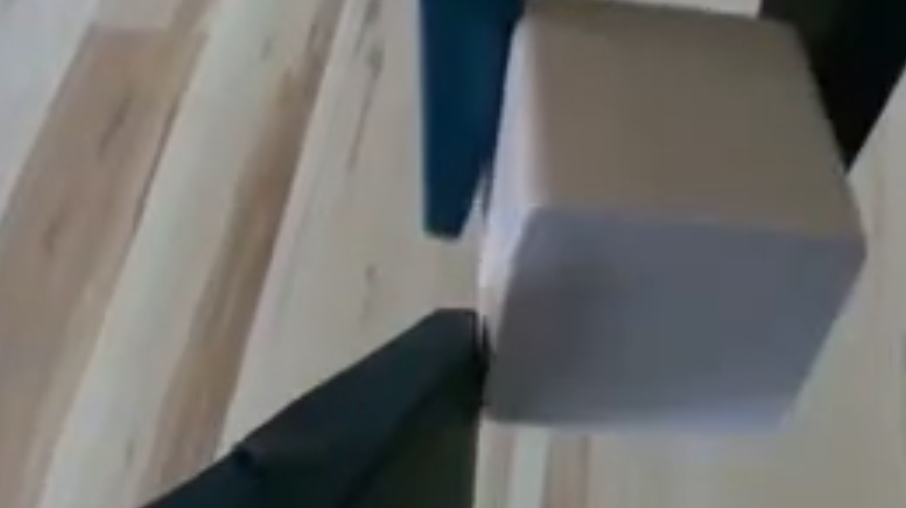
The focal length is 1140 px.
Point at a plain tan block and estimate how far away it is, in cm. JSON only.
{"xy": [673, 236], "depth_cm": 9.2}
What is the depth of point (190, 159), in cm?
35.5
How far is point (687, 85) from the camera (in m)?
0.10
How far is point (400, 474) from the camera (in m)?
0.07
